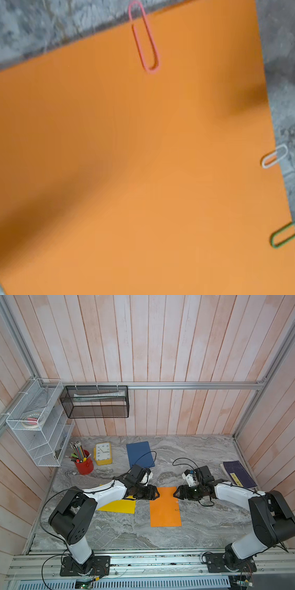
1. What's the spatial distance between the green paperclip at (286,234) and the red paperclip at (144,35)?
141 mm
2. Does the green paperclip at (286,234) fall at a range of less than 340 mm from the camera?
Yep
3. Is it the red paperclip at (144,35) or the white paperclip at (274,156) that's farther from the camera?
The white paperclip
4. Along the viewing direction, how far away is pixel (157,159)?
156 mm
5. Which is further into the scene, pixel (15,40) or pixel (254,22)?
Pixel (254,22)
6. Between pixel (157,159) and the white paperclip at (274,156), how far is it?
81 mm
